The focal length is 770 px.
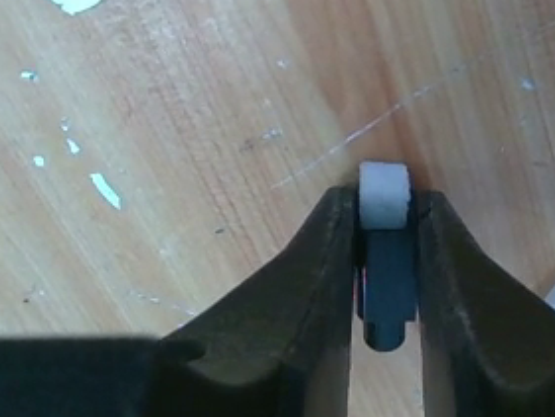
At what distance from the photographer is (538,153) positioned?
14.2cm

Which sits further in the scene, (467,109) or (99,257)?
(99,257)

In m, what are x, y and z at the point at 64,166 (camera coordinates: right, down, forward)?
(-0.040, -0.008, 0.154)

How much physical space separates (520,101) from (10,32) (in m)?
0.091

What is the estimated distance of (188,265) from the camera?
166 mm

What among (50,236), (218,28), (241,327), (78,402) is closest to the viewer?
(78,402)

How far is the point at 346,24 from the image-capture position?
0.429 ft

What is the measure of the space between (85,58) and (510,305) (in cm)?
8.8

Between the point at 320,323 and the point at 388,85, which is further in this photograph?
the point at 388,85

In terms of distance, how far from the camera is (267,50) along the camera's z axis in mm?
136

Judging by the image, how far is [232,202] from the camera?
0.156 meters

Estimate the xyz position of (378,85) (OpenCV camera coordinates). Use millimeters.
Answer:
(18, -22, 137)

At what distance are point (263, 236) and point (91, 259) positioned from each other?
0.119ft

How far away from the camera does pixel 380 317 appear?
14.4 centimetres

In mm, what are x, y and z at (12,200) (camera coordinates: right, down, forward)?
(-51, -2, 160)

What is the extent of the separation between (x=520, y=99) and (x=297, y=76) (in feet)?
0.135

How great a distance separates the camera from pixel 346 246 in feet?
0.420

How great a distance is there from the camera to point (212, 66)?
138mm

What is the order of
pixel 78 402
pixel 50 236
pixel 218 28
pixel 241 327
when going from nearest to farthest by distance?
1. pixel 78 402
2. pixel 241 327
3. pixel 218 28
4. pixel 50 236

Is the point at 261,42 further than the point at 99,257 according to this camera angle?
No

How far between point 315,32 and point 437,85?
2.4 cm

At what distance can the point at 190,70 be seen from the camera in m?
0.139

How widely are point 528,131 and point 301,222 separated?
49mm
